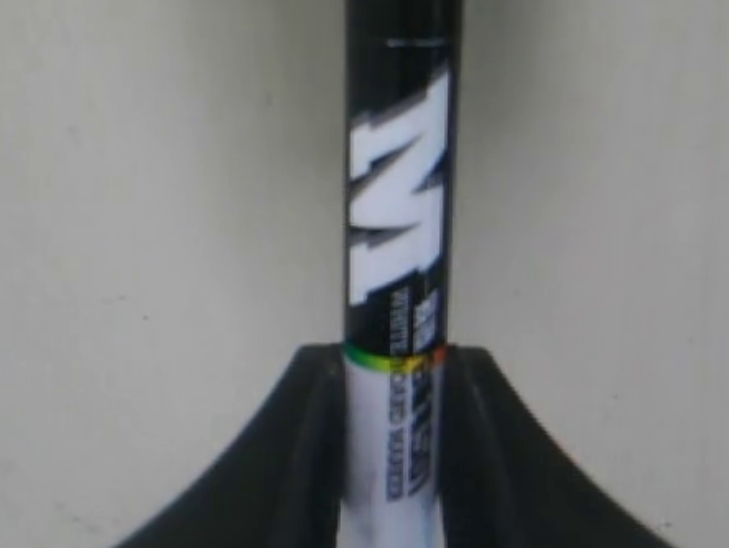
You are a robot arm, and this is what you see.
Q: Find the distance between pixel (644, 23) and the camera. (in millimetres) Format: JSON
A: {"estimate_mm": 152}
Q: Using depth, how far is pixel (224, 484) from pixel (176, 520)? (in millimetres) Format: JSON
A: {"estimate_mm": 7}
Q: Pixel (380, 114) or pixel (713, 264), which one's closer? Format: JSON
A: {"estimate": "pixel (380, 114)"}
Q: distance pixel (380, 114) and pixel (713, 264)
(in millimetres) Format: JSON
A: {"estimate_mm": 122}
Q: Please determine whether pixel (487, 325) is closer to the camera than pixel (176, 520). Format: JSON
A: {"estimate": false}
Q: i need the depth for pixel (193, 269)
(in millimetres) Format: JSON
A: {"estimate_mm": 175}
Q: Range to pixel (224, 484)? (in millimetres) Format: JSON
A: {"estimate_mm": 82}
